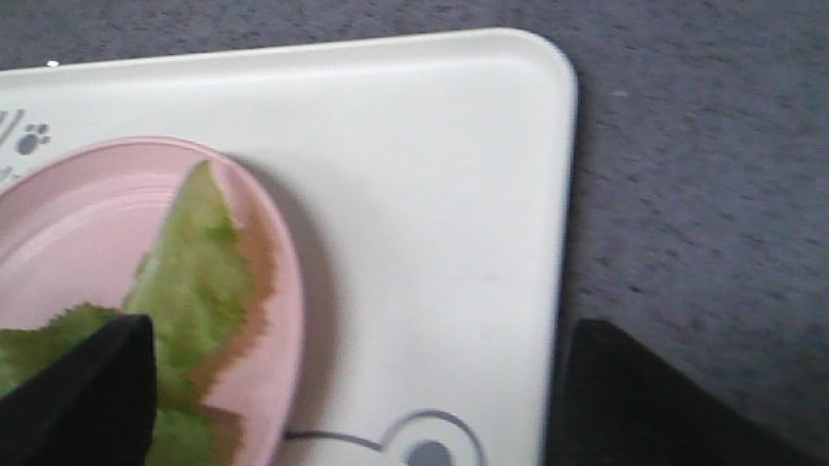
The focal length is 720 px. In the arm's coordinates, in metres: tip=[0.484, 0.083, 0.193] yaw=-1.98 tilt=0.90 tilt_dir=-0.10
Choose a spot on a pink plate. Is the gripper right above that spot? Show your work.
Pink plate: pixel (61, 243)
Where the gripper would land: (500, 461)
Error right in the picture ~ -0.197 m
Error up in the picture ~ 0.101 m
Picture right, in the arm's axes = (cos(yaw), sin(yaw)) = (cos(-1.98), sin(-1.98)) = (-0.398, -0.917)
Picture up, in the arm's axes = (-sin(yaw), cos(yaw)) = (0.917, -0.398)
Move = error right * picture right + error up * picture up = -0.197 * (-0.398, -0.917) + 0.101 * (0.917, -0.398) = (0.171, 0.140) m
New position = tip + move = (0.484, 0.083) + (0.171, 0.140) = (0.655, 0.223) m
Distance to move = sqrt(0.171**2 + 0.140**2) = 0.221 m
Lined up (within 0.02 m)? 0.221 >= 0.02, so no
